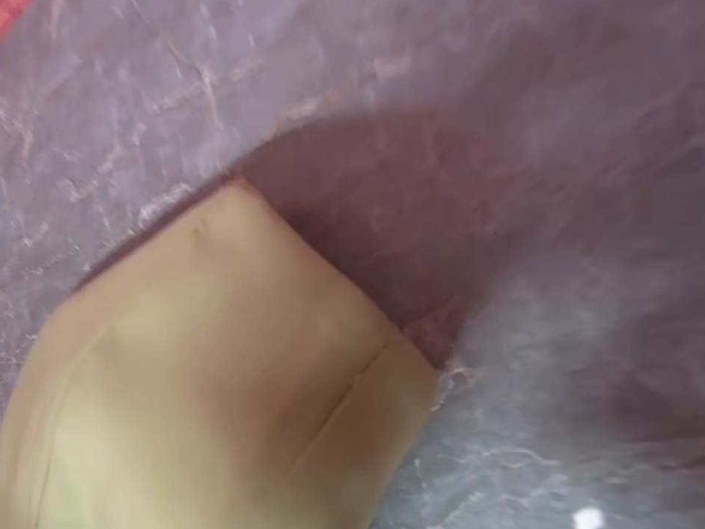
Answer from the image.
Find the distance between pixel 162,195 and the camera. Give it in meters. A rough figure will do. about 0.22 metres
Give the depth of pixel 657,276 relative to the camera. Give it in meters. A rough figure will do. about 0.13 metres
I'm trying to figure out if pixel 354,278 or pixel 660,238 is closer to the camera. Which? pixel 660,238
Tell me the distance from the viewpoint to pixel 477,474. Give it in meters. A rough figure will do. about 0.14 metres
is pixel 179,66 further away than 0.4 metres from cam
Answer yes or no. no
